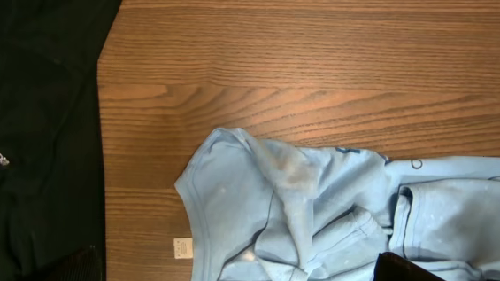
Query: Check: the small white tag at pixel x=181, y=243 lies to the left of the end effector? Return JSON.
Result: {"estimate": true}
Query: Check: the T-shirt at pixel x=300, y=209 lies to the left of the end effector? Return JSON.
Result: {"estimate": false}
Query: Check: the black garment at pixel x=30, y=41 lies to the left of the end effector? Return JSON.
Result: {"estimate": true}
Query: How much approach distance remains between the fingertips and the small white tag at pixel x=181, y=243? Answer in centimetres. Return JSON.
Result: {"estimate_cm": 20.2}
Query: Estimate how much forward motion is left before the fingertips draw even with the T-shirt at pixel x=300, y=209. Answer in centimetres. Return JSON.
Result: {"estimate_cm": 17.8}
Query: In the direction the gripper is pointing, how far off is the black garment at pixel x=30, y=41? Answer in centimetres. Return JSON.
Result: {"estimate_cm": 27.2}
